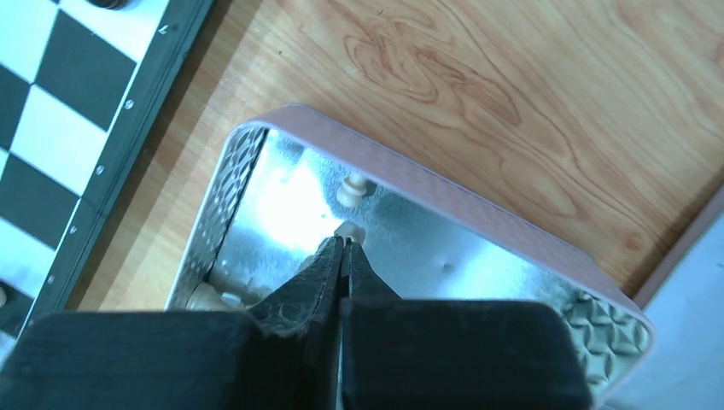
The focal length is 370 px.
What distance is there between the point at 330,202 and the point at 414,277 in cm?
5.7

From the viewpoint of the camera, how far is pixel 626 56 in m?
0.146

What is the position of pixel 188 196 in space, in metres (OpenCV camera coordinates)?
(-0.087, -0.004, 0.187)

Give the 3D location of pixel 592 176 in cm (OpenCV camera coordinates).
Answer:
(10.5, -1.2, 16.2)

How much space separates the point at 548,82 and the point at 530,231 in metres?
0.063

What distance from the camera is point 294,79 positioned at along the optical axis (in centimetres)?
16.2

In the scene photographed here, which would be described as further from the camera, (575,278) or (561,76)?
(561,76)

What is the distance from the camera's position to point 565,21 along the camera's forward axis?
0.144 meters

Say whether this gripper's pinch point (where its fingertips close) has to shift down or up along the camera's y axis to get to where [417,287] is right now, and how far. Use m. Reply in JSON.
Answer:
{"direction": "down", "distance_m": 0.025}

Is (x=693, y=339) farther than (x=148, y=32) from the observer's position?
Yes

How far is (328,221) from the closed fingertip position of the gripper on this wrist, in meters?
0.033

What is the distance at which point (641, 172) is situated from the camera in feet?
0.524

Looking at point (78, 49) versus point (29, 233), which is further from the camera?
point (29, 233)

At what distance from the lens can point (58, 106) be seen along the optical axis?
0.155 metres

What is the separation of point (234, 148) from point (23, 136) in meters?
0.109

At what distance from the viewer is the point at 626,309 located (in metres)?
0.128

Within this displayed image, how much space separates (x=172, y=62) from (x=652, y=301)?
9.11 inches

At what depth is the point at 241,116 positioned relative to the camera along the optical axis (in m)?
0.170

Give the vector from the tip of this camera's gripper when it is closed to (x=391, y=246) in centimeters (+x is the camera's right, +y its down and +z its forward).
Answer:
(2.2, 0.3, 3.1)

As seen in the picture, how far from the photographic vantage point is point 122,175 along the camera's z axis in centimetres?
16.2

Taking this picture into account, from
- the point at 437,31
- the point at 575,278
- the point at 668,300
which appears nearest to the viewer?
the point at 575,278

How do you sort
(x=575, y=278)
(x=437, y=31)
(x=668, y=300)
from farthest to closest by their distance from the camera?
(x=668, y=300) > (x=437, y=31) > (x=575, y=278)

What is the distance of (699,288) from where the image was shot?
0.168 metres

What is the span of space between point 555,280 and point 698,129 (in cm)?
8.7

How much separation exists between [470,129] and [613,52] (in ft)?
0.203

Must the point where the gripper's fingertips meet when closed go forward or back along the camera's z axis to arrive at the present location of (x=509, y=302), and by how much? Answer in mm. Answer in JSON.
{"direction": "back", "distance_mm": 114}

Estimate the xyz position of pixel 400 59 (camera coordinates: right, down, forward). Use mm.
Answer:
(18, -61, 155)
